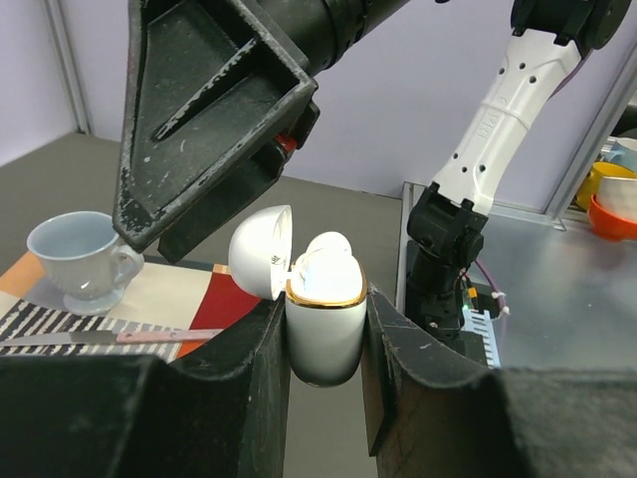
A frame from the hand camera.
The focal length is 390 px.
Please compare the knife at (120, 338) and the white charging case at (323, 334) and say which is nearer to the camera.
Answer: the white charging case
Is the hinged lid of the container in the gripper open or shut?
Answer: It is open
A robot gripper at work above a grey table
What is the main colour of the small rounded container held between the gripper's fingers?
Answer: White
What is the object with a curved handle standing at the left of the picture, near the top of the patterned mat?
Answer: It is a pale grey-blue cup.
